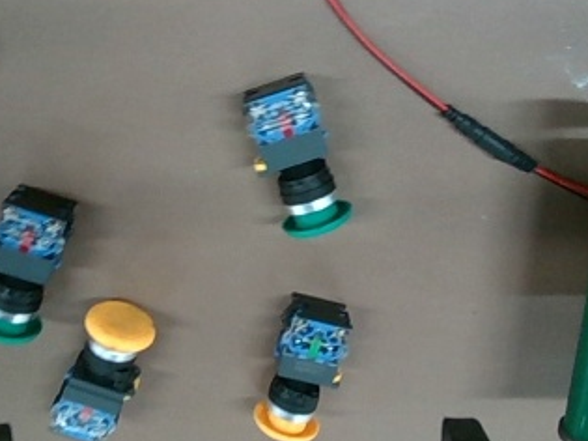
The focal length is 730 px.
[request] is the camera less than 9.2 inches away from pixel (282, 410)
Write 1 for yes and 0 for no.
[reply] 0
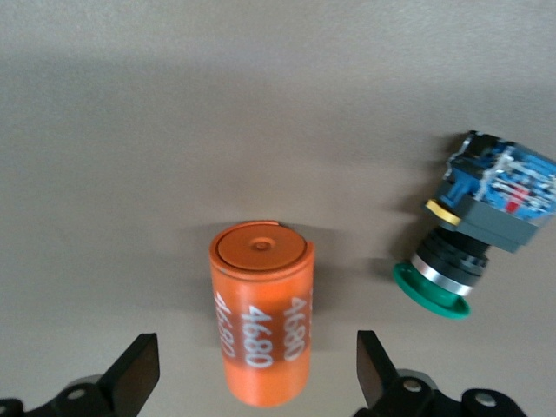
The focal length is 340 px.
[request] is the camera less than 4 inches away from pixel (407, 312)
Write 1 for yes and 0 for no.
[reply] 0
